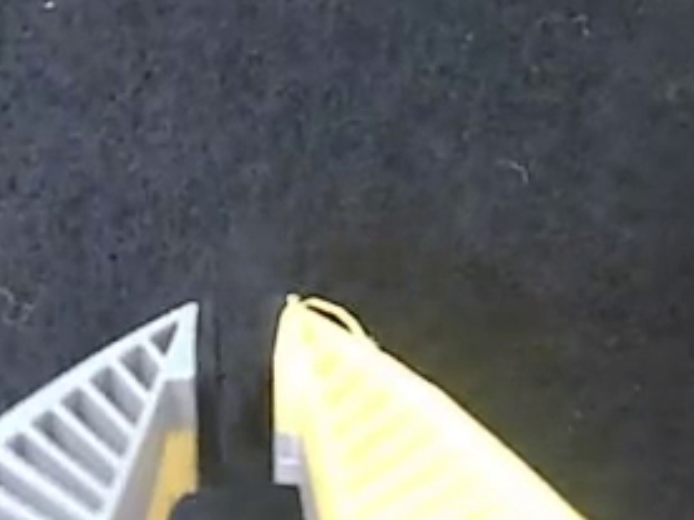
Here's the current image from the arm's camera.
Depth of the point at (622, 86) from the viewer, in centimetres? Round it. 14 centimetres.
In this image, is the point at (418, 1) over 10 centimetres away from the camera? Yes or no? Yes.
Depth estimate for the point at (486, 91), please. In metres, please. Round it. 0.14 metres.
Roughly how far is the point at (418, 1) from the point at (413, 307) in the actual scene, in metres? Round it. 0.04 metres.
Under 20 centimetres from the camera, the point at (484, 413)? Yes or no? Yes.
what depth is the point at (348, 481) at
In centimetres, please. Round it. 10 centimetres.
